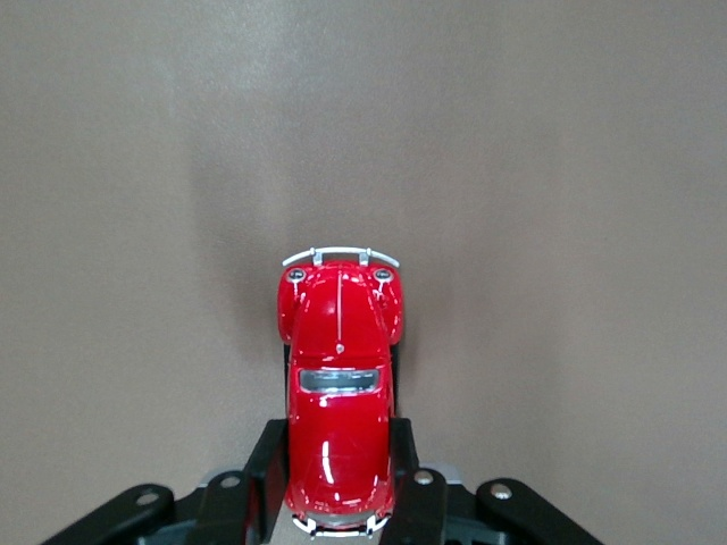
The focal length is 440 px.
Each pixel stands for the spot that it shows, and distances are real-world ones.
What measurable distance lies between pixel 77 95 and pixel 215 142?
2.04 inches

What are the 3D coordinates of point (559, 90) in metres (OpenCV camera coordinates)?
(0.075, -0.073, 0.170)

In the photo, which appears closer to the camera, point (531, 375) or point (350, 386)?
point (350, 386)

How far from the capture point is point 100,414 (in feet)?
0.578

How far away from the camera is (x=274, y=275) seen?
0.566ft

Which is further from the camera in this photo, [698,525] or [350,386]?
[698,525]

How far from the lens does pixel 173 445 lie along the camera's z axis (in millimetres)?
180

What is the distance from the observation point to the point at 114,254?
0.168 m

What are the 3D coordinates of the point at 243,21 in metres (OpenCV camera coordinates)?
(-0.045, -0.094, 0.160)

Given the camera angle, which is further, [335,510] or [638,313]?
[638,313]

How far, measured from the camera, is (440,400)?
0.184m

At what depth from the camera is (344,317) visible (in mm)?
147

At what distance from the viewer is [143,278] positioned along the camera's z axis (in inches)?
6.70

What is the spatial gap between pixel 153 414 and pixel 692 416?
0.754 feet

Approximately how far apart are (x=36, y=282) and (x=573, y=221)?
8.34 inches

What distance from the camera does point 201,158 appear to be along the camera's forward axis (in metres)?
0.165

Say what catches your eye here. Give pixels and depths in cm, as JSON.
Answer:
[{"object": "toy", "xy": [339, 340], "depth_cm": 14.5}]

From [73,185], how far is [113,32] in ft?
0.189
